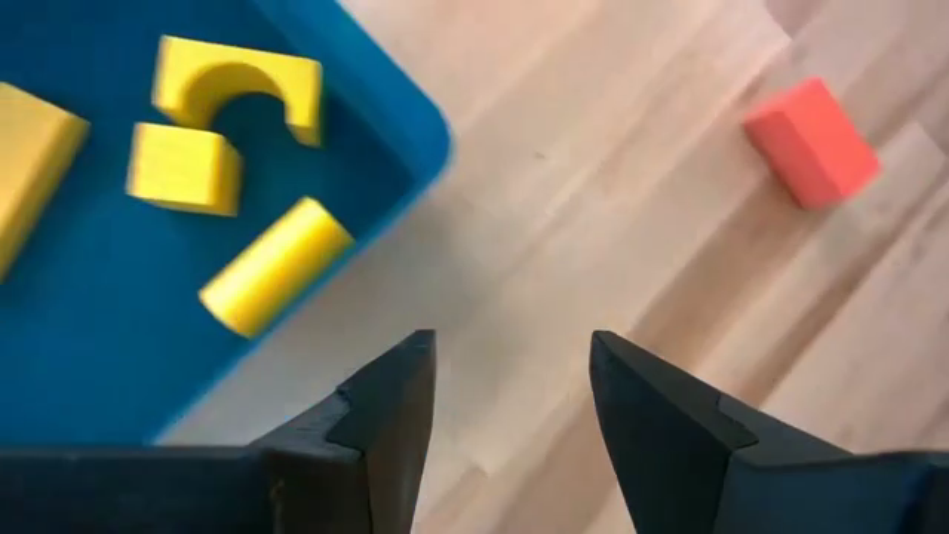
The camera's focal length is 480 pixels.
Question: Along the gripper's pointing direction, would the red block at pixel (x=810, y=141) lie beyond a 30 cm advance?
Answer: No

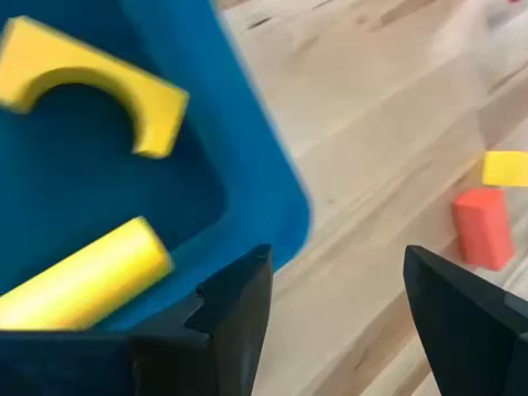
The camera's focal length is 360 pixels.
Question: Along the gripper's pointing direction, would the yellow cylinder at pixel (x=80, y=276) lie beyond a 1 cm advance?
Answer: Yes

